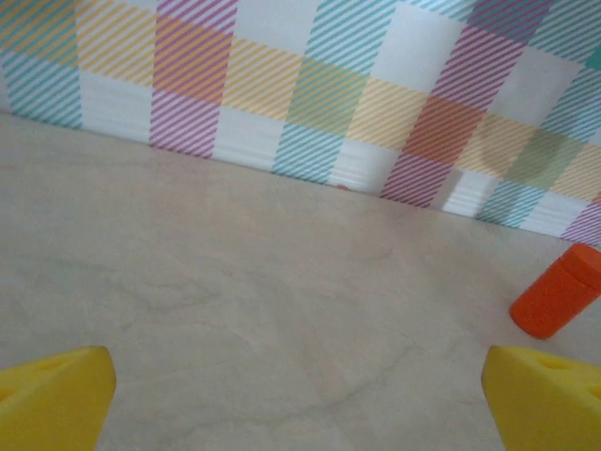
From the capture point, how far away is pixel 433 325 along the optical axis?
15.59 inches

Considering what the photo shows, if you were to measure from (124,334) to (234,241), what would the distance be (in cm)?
15.3

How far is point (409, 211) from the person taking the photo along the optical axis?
0.57 metres

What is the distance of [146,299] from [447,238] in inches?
16.52

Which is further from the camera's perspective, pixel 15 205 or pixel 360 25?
pixel 360 25

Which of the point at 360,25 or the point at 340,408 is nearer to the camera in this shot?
the point at 340,408

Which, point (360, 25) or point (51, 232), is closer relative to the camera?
point (51, 232)

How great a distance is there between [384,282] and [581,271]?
200mm

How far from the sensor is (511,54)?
1.509ft

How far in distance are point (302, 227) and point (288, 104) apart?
16.6 centimetres

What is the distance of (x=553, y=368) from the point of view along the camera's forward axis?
0.08 metres

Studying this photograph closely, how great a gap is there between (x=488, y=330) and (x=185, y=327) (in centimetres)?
33.0

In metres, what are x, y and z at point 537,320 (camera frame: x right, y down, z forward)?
(0.277, 0.107, 0.417)

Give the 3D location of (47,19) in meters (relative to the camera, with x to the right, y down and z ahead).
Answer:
(-0.282, -0.237, 0.416)

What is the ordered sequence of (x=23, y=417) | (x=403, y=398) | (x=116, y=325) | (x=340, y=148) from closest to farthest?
(x=23, y=417), (x=116, y=325), (x=403, y=398), (x=340, y=148)

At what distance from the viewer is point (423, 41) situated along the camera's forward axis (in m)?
0.45

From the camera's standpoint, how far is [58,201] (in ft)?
1.24

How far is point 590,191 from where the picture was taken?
59.6 cm

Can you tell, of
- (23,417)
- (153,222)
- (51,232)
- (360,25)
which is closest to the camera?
(23,417)

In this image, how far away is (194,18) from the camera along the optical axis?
16.60 inches

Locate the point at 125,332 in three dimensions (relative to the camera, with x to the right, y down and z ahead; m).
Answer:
(-0.135, 0.084, 0.292)

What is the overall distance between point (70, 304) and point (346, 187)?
1.307 ft

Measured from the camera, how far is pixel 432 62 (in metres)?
0.46
